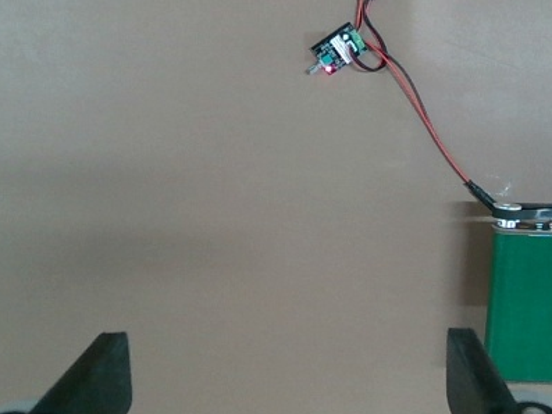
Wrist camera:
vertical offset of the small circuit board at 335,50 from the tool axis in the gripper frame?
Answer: Up: 119 mm.
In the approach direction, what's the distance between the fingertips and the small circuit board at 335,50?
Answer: 409 mm.
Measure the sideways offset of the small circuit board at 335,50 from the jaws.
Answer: Right: 20 mm.
